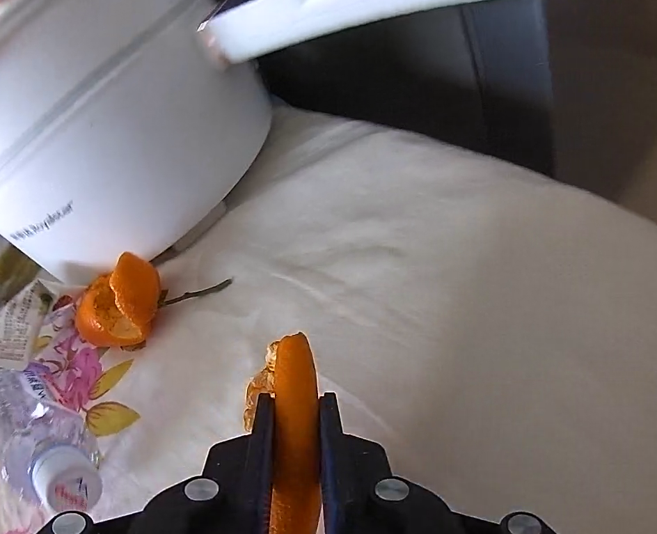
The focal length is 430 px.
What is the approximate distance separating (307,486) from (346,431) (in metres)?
0.059

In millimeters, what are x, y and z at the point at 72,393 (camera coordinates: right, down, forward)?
(-159, 76, 224)

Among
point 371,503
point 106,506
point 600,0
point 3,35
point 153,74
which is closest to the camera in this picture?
point 371,503

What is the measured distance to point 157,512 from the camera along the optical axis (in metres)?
0.065

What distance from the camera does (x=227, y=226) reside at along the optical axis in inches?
9.88

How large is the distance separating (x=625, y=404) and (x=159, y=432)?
0.651 ft

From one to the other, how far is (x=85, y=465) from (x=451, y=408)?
0.153 metres

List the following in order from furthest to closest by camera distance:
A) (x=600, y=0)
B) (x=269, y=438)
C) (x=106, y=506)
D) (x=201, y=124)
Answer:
1. (x=600, y=0)
2. (x=201, y=124)
3. (x=106, y=506)
4. (x=269, y=438)

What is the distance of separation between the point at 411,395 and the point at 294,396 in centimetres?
5.6

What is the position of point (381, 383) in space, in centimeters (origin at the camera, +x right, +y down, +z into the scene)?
(2.0, 4.4, 15.9)

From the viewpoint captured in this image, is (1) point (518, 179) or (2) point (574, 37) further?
(2) point (574, 37)

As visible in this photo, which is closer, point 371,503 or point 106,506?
point 371,503

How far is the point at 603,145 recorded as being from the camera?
1.254 feet

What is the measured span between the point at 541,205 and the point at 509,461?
0.112 meters

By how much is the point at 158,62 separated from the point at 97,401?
0.622ft

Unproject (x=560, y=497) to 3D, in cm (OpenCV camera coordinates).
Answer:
(7.6, 7.1, 10.8)

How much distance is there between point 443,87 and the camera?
365mm

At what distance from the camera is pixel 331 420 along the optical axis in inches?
4.11

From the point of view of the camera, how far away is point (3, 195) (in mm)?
187

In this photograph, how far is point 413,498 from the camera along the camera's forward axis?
2.90 inches

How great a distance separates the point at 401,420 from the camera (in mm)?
147

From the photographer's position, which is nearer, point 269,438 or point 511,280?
point 269,438

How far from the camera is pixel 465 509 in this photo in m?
0.119
